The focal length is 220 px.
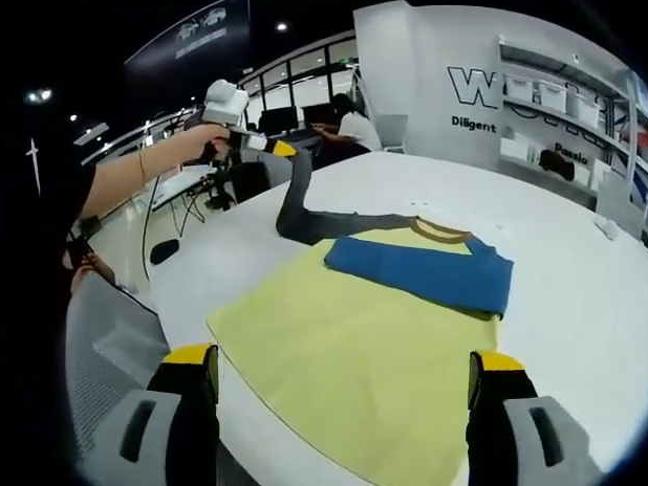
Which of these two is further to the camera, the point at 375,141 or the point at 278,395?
the point at 375,141

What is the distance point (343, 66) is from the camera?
2.818m

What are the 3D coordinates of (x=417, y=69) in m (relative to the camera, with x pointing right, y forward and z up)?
(1.027, 1.783, 2.011)

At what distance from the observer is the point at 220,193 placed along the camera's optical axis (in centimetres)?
85.9

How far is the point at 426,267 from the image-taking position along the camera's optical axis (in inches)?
12.56

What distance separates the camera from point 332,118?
6.758ft

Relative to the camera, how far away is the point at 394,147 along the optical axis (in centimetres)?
193.8

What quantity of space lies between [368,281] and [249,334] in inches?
7.43

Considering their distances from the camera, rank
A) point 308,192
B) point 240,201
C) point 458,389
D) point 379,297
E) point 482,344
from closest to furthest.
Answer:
point 458,389 → point 482,344 → point 379,297 → point 308,192 → point 240,201

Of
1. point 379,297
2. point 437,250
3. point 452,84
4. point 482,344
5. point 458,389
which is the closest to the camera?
point 458,389

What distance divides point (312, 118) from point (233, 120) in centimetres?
374.2

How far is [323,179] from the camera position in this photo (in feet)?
2.561

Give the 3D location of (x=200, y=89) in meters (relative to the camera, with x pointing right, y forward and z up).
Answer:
(-3.226, 4.010, 3.959)

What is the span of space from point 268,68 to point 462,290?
530.7 cm

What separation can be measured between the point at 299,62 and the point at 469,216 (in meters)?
4.448

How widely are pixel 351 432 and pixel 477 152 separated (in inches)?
107.69

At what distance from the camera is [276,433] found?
15.6 cm

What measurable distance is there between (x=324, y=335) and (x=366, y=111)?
2.597 meters

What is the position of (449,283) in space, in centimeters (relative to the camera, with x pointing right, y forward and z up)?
(18.2, 28.2, -5.8)

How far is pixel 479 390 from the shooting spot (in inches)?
2.34

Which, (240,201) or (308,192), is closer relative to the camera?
(308,192)

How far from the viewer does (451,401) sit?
0.152m

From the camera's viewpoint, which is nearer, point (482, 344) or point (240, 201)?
point (482, 344)
